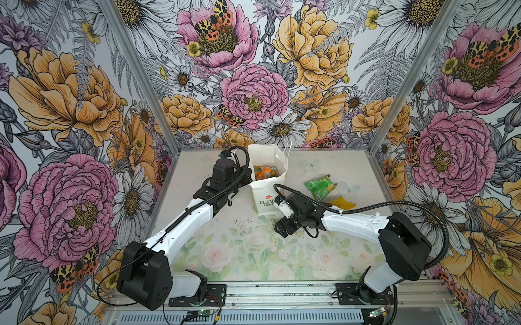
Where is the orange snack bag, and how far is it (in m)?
(261, 172), 0.962 m
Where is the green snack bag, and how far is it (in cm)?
(322, 188), 100.4 cm
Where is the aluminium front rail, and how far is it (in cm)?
(241, 295), 76.9 cm
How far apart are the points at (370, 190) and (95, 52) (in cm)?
126.5
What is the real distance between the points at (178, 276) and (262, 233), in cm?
42.5
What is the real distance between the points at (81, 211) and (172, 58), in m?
0.667
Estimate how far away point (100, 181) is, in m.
0.703
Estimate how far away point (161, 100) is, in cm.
102.6
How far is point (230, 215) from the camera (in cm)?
96.2
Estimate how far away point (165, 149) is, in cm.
116.3
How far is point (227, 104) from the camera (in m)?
1.047
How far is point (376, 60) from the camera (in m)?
0.886
